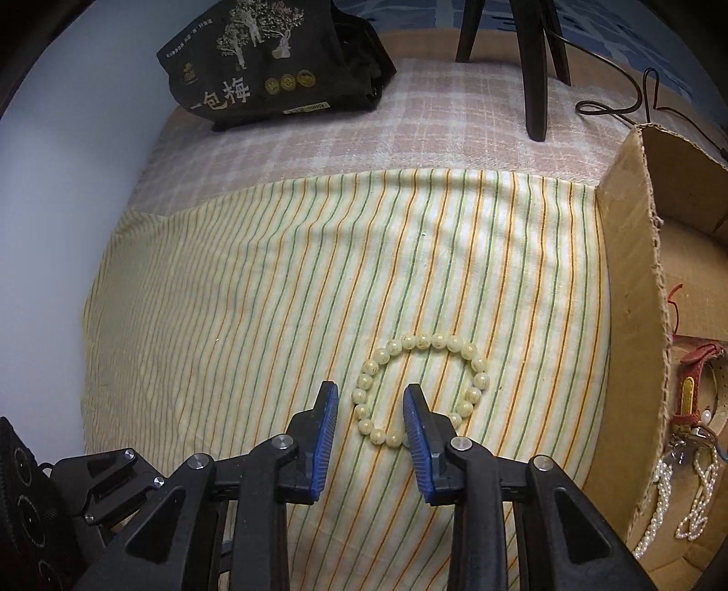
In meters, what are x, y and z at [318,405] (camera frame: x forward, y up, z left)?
(0.106, -0.035, 0.019)

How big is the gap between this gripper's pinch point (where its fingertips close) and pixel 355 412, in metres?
0.01

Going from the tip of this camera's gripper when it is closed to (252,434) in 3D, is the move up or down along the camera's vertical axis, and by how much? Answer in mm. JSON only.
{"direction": "down", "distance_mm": 37}

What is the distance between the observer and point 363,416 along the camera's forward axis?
0.13m

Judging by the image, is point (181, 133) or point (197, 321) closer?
point (197, 321)

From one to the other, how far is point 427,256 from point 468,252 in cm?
2.1

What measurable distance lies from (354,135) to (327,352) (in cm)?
15.8

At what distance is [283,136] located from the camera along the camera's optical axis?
0.20 metres

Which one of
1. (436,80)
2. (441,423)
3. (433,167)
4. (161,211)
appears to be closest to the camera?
(441,423)

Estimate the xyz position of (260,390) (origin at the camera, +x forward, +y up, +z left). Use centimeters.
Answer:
(15.6, -4.5, 6.3)

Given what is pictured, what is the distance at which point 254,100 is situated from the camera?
18.7cm

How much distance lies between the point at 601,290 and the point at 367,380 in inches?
5.18

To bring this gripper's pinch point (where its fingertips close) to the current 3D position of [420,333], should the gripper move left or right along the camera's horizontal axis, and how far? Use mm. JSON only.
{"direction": "right", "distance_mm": 25}

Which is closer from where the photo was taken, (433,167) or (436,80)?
(433,167)

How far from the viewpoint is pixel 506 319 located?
0.398 feet

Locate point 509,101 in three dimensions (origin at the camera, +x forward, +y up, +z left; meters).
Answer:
(0.147, 0.167, -0.112)

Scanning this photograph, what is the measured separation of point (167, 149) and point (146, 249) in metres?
0.21

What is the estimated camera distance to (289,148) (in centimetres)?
19.5

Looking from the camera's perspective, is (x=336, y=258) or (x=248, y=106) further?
(x=248, y=106)

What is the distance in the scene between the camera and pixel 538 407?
108 mm

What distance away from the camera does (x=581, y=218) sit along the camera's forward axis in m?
0.12

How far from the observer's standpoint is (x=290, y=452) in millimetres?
76

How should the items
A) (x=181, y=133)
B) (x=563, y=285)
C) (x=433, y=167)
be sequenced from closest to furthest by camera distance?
(x=563, y=285) → (x=433, y=167) → (x=181, y=133)

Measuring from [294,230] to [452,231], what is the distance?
0.10m

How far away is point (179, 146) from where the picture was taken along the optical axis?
28.7 cm

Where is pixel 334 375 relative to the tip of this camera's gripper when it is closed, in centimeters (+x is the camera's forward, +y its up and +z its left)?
(1.4, 0.6, 1.7)
